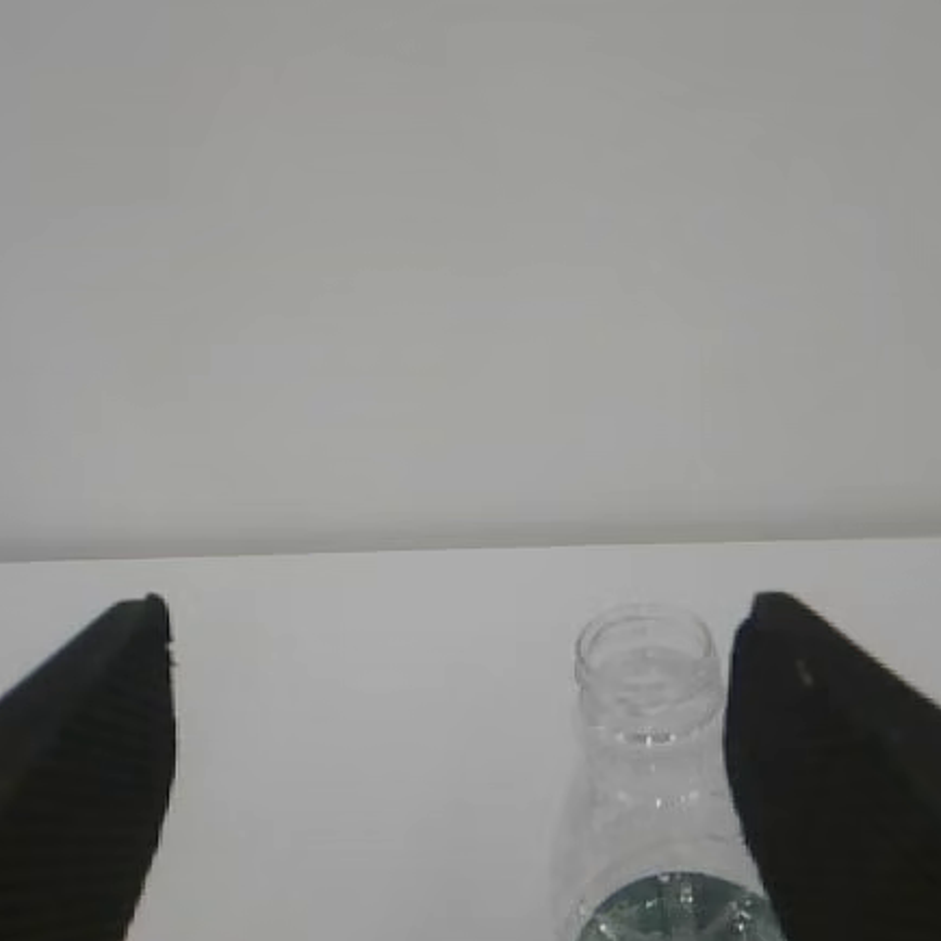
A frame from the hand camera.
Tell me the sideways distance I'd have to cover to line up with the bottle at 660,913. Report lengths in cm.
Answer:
right 4.7 cm
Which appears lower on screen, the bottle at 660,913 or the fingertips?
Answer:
the bottle at 660,913
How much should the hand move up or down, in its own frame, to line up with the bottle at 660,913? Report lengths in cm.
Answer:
down 11.6 cm
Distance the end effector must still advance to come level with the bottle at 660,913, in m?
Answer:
0.060 m
